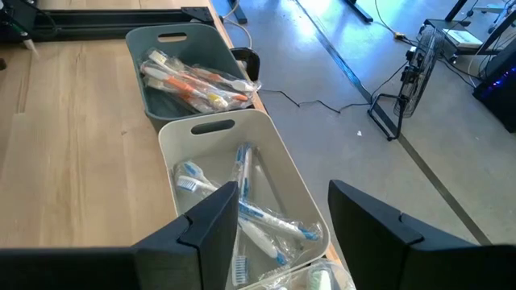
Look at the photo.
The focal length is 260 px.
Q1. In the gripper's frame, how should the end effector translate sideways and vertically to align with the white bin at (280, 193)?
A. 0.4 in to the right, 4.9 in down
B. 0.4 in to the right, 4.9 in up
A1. A

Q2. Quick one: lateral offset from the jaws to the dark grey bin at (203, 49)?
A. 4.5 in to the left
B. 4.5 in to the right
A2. A

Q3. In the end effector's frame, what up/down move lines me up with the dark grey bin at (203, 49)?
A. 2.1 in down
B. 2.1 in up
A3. B

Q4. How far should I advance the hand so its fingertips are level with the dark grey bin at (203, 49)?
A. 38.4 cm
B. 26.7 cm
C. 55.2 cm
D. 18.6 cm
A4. A

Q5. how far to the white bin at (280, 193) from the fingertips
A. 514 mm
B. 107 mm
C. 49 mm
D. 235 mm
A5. D

